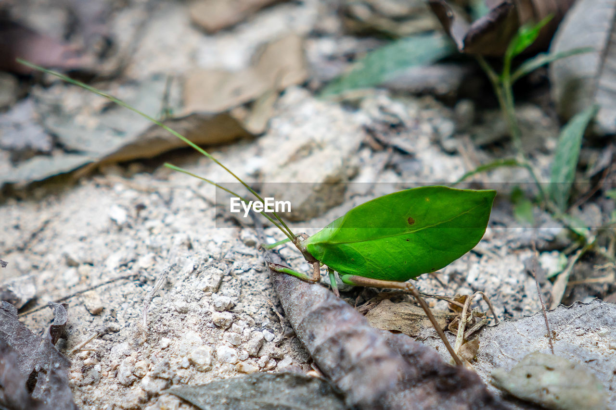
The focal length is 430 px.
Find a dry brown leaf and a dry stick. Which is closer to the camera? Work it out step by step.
Dry brown leaf: at (248, 81), depth ≈ 15.3 cm
Dry stick: at (78, 293), depth ≈ 10.3 cm
Comparison: 10.3 < 15.3
Answer: dry stick
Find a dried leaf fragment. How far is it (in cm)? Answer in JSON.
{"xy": [263, 392], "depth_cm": 8.0}
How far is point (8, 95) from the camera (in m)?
0.149
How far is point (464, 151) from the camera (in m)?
0.140
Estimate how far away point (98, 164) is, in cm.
13.1
